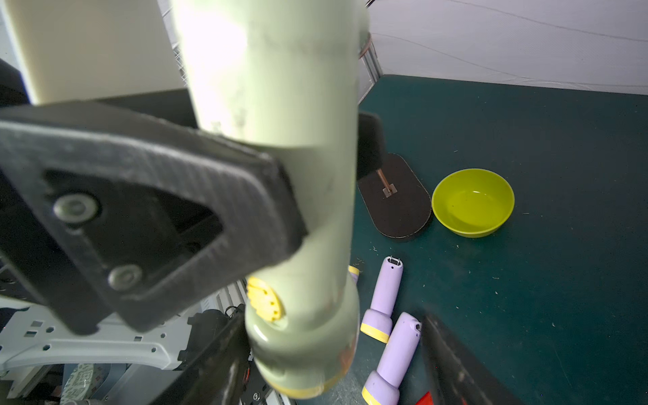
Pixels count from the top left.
**Question:** Need to know how much deeper the surface at 379,62 is than the surface at 458,152. No need to be exact.
**Answer:** 10 in.

**Question:** How much distance separates the camera from the yellow-green bowl seen at 472,204? No need to be exact.
**Answer:** 16 in.

**Question:** How far away does the surface at 424,140 sit from the point where this was shot? No need to be exact.
**Answer:** 21 in.

**Question:** Of the two, the surface at 568,298 and the surface at 511,253, which one is farther back?
**Answer:** The surface at 511,253.

